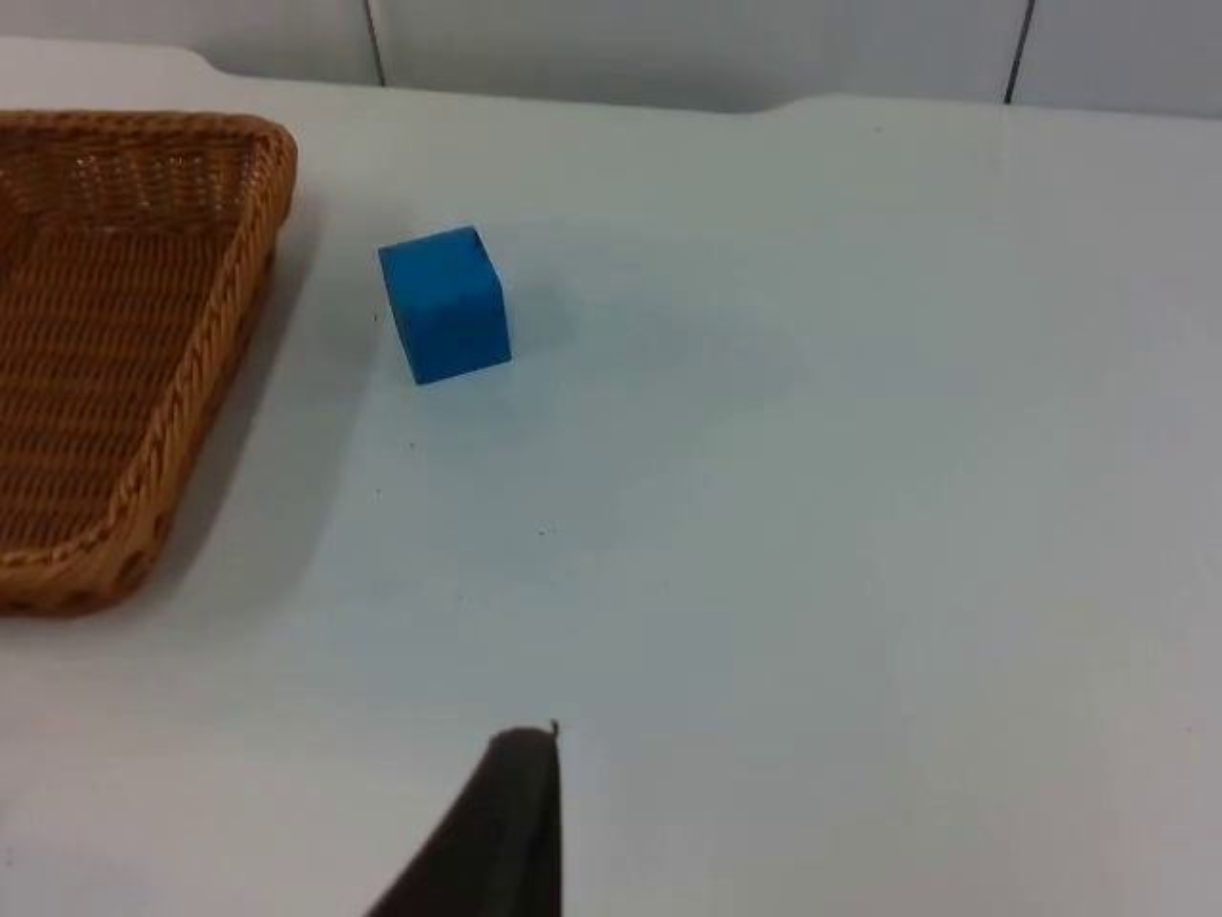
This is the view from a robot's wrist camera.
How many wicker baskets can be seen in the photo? There is one wicker basket.
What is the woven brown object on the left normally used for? Holding or carrying items.
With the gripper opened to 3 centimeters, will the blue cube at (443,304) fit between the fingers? no
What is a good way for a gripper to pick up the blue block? Grip it by two opposite sides.
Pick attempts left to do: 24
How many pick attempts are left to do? 24 pick attempts
